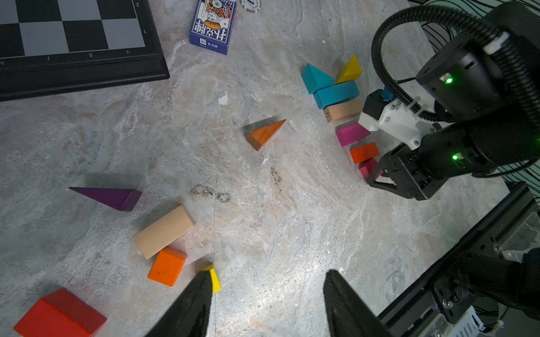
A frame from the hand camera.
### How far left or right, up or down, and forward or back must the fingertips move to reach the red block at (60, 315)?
19.8 centimeters left, 10.9 centimeters down, 4.1 centimeters forward

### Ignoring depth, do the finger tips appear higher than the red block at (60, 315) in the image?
yes

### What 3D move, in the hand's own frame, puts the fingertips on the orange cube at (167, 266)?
11.0 centimeters left, 9.6 centimeters down, 8.2 centimeters forward

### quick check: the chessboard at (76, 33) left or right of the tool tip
left

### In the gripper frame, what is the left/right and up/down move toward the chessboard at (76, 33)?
22.5 centimeters left, 12.5 centimeters up

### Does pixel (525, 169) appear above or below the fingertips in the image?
above

